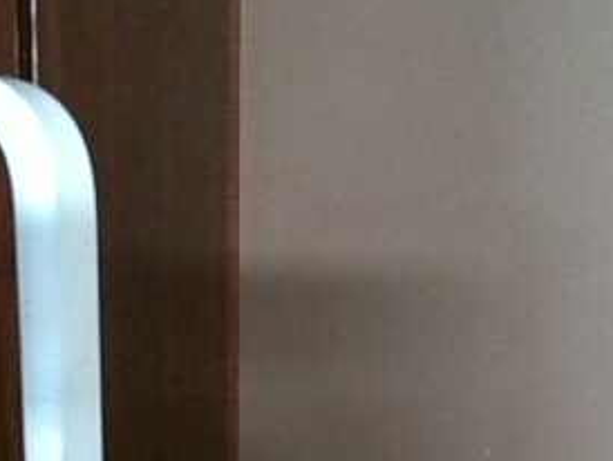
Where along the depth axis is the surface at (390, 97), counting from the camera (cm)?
27.1 centimetres
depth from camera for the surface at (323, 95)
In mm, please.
279 millimetres
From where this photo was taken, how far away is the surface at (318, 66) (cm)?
27.8 centimetres
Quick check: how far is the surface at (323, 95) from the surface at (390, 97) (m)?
0.022 metres
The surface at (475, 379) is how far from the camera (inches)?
10.5 inches
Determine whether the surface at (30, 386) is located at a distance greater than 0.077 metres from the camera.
yes
